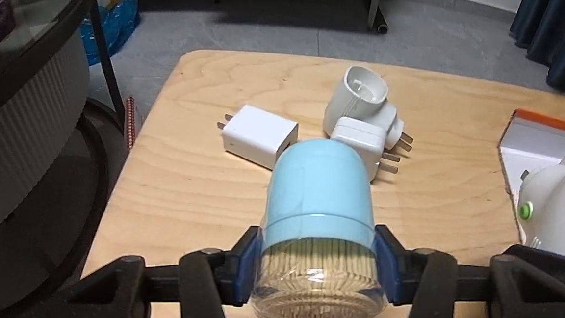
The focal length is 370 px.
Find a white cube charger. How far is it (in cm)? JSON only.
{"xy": [259, 135], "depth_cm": 27.9}
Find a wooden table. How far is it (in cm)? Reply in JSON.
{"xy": [202, 189], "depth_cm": 26.9}
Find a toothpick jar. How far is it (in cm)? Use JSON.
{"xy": [318, 209], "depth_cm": 12.6}
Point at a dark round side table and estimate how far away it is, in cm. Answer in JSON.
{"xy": [26, 47], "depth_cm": 29.0}
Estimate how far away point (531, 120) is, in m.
0.31
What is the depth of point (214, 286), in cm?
8.3
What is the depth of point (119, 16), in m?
1.00
